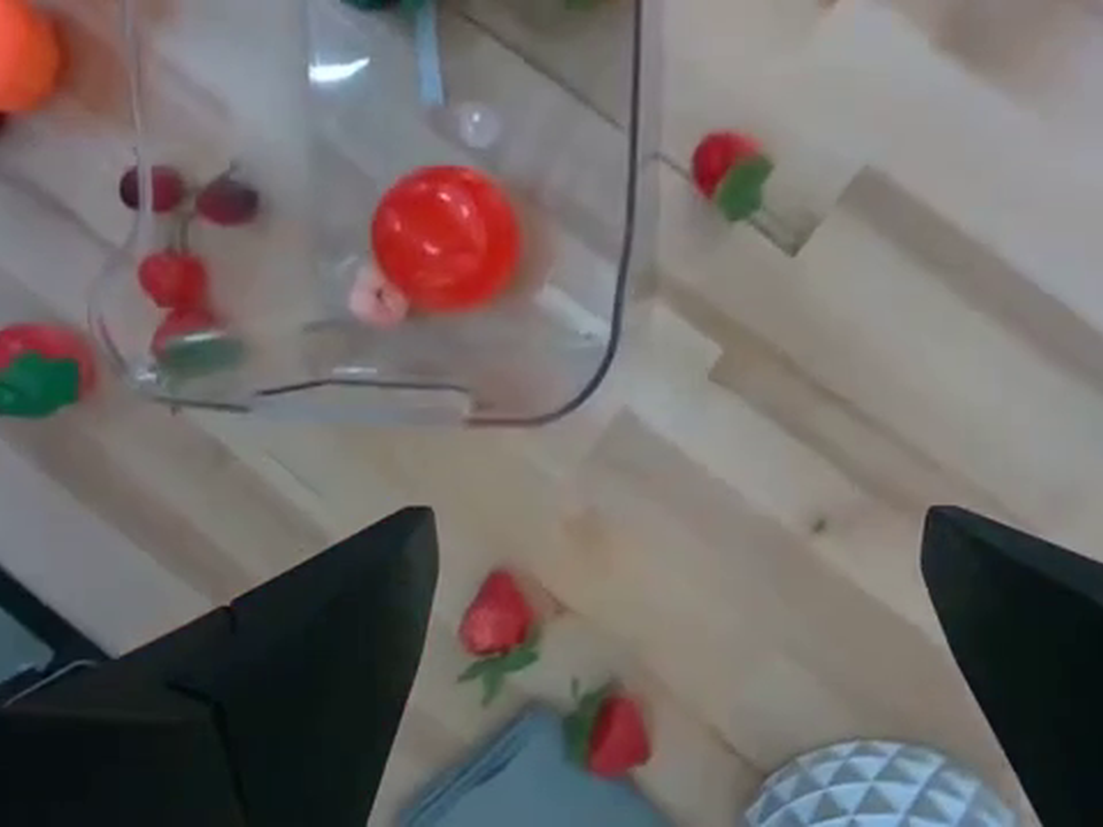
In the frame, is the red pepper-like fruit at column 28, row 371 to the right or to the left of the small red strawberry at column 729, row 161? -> Left.
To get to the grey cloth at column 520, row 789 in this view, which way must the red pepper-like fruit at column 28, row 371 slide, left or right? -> Right.
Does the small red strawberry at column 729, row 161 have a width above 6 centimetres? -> No.
